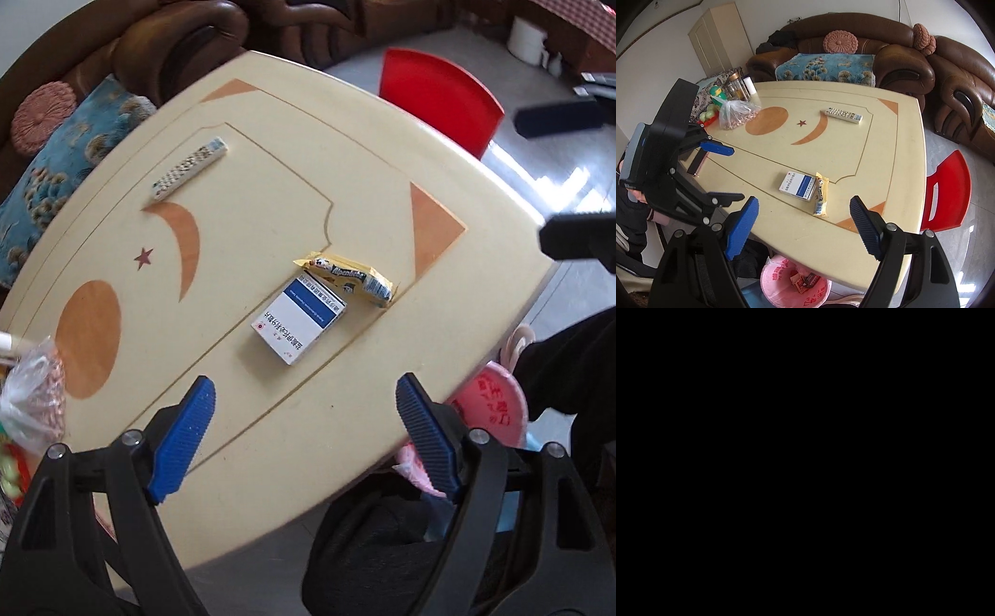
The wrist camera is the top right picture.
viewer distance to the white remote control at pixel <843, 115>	49.1 cm
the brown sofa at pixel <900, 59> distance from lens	64.3 cm
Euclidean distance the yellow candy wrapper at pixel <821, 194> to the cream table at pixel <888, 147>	26.1 cm
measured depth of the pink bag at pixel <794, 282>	49.3 cm
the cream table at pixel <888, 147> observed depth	39.5 cm
